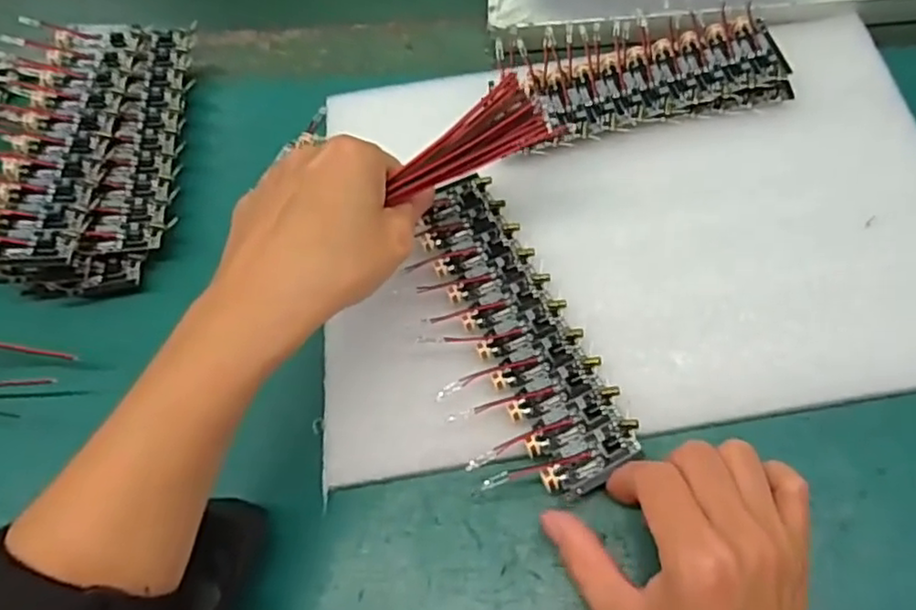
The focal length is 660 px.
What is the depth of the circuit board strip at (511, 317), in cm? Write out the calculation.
Edges: (436, 191), (608, 479)
Physical span ≈ 15.4 cm
Span in pixels = √((608 - 436)² + (479 - 191)²) = 335 px
Distance = focal length · physical span / span in pixels = 660 · 15.4 / 335 = 30.3 cm
